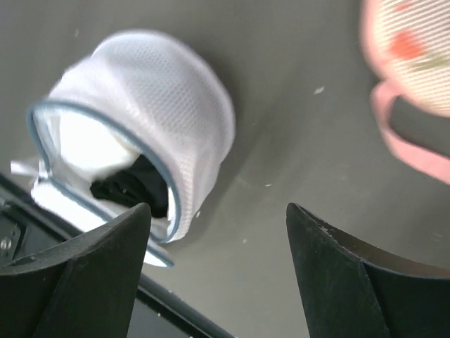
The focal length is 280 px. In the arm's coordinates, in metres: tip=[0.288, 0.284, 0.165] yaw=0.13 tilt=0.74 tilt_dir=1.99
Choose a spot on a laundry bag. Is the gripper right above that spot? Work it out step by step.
Laundry bag: pixel (405, 33)
Where the gripper would land: (255, 166)
Error right in the picture ≈ 0.113 m
Error up in the picture ≈ 0.111 m
Picture right, in the arm's axes = (cos(yaw), sin(yaw)) = (cos(0.13), sin(0.13)) = (0.992, 0.130)
Picture up, in the arm's axes = (-sin(yaw), cos(yaw)) = (-0.130, 0.992)
Move = error right · picture right + error up · picture up = 0.113 · (0.992, 0.130) + 0.111 · (-0.130, 0.992) = (0.098, 0.125) m
Target = tip + move = (0.288, 0.284) + (0.098, 0.125) = (0.386, 0.409) m
Distance to move = √(0.098² + 0.125²) = 0.159 m
Lined up (within 0.02 m)? 0.159 ≥ 0.02, so no
